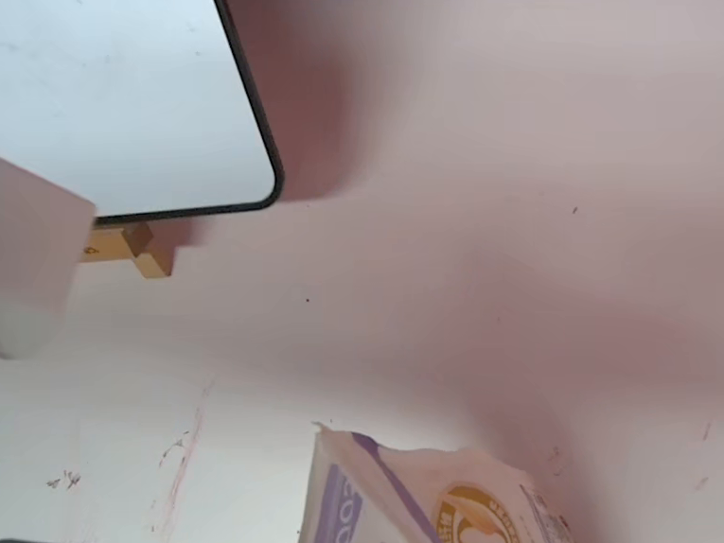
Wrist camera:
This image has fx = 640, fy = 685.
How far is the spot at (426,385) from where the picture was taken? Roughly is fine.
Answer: 40 centimeters
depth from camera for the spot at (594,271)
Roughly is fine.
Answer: 39 centimeters
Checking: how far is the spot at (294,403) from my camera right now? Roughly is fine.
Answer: 42 centimeters
